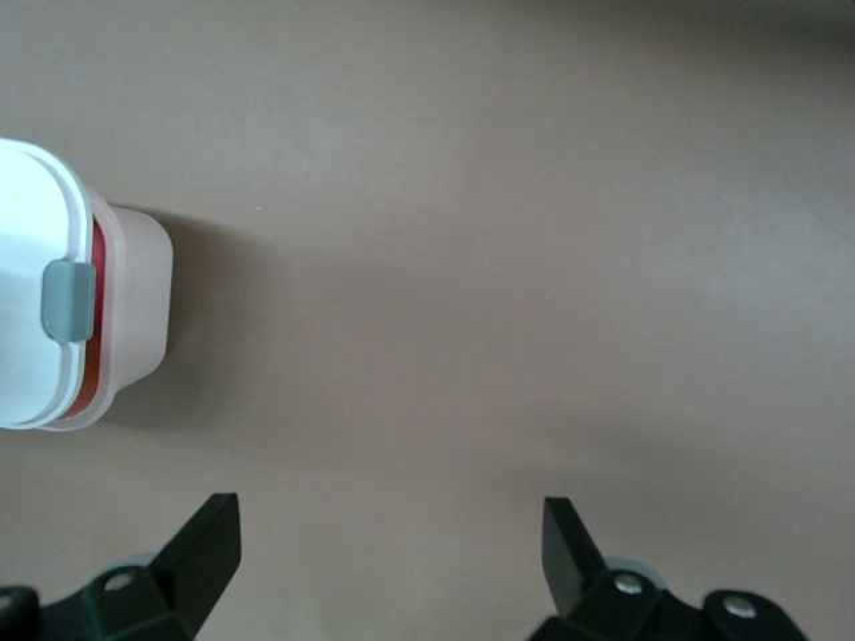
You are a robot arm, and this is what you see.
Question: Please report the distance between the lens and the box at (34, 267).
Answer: 43.0 cm

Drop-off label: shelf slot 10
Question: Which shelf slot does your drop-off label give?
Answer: Slot 10.

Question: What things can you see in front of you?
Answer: I can see a pale plastic container with a light lid and a grey clip, and my two black gripper fingers over a plain beige surface.

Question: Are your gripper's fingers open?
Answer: Yes, they're apart.

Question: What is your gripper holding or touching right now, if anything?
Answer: Nothing.

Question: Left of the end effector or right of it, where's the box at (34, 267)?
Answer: Left

